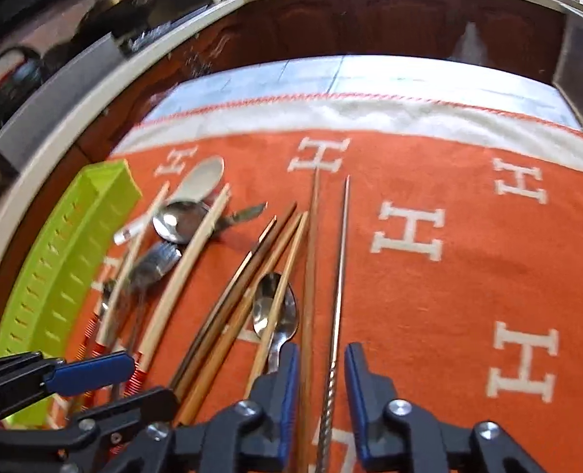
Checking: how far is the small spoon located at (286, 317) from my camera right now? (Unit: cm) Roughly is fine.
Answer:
Roughly 17 centimetres.
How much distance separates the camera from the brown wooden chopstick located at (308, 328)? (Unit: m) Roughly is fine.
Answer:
0.16 metres or so.
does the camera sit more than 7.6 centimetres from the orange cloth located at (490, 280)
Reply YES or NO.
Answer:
YES
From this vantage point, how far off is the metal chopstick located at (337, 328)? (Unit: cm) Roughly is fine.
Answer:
Somewhere near 16 centimetres.
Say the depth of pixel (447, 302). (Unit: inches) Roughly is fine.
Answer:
Pixel (447, 302) sits about 6 inches away.
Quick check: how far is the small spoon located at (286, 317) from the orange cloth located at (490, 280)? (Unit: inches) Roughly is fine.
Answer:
Roughly 5 inches.
